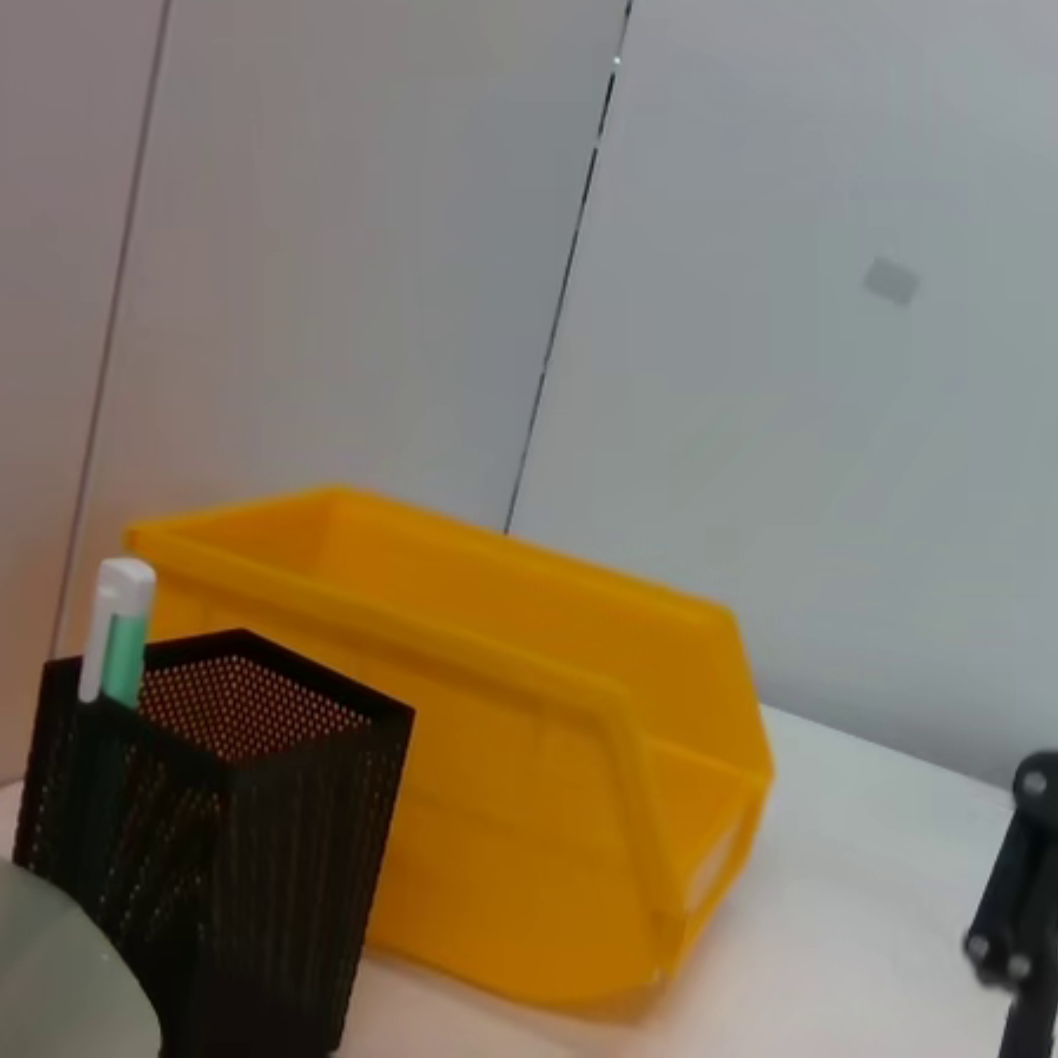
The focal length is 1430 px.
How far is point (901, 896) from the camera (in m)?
0.639
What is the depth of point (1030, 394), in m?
0.832
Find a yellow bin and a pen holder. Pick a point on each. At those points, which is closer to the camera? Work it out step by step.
Yellow bin: pixel (505, 752), depth ≈ 45.6 cm
Pen holder: pixel (208, 873), depth ≈ 35.4 cm
Depths: 35.4 < 45.6
Closer to the camera: pen holder
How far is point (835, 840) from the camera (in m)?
0.683
